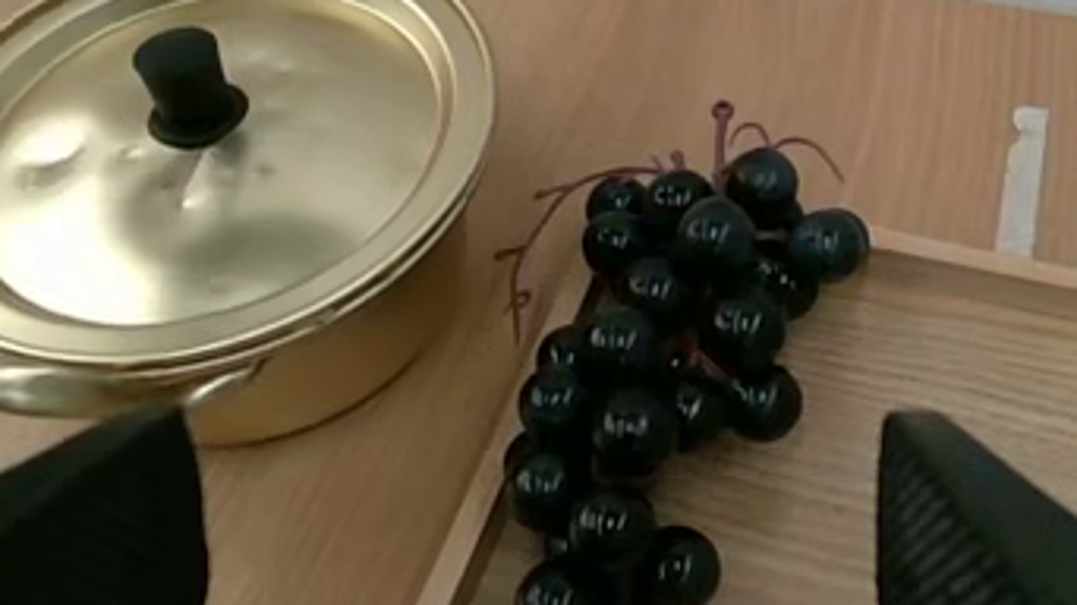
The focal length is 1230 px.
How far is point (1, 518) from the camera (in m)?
0.086
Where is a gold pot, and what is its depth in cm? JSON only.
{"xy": [222, 231], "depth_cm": 32.0}
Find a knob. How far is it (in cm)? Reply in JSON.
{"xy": [196, 105], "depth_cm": 33.3}
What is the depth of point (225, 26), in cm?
38.1
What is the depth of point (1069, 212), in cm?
41.0
